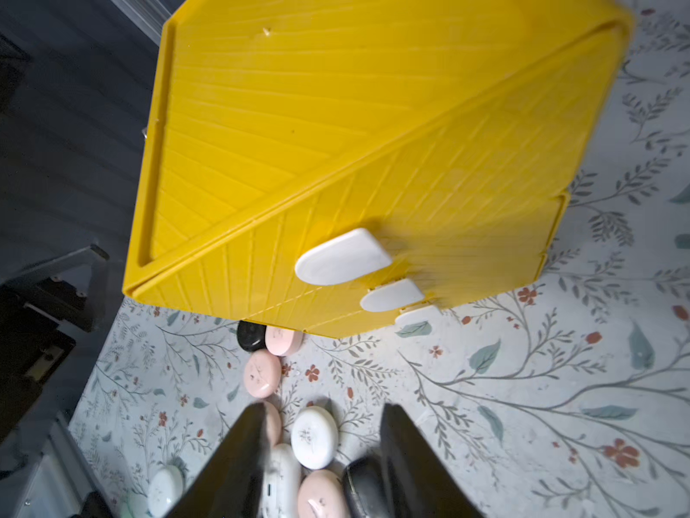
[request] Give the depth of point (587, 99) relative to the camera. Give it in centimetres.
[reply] The depth is 8.1 centimetres.
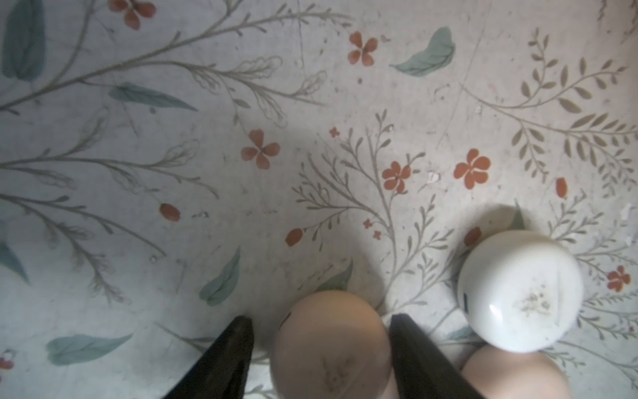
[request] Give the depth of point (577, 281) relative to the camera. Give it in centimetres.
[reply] The depth is 9.0 centimetres.
